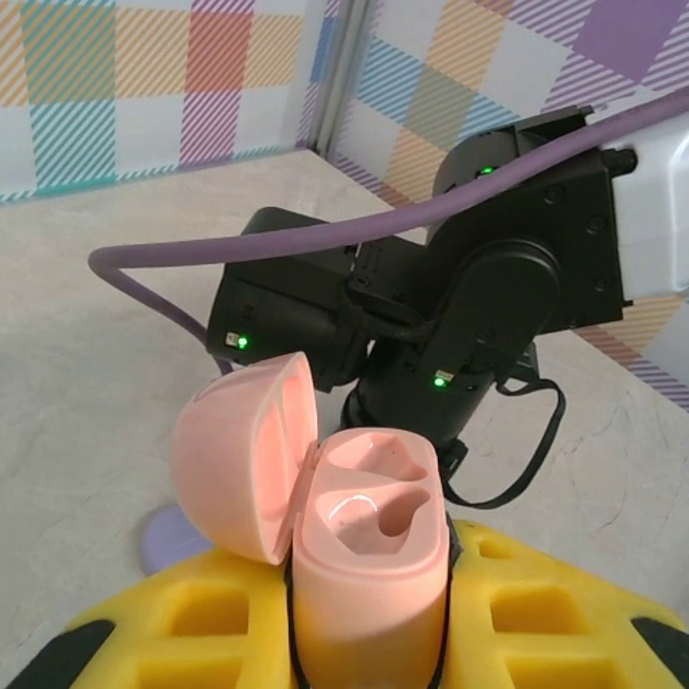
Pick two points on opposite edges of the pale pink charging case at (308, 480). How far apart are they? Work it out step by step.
Actual size: about 4.5 cm
Endpoints: (231, 374), (438, 657)
Size in pixels = sqrt((438 - 231)^2 + (657 - 374)^2) = 351 px
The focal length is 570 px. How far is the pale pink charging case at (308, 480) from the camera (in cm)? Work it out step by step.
Depth = focal length * actual size / size in pixels = 570 * 4.5 / 351 = 7.3 cm
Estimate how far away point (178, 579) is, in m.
0.07
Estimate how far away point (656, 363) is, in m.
0.70
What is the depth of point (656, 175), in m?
0.17
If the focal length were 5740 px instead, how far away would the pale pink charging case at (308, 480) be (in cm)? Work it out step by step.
Depth = focal length * actual size / size in pixels = 5740 * 4.5 / 351 = 73.6 cm
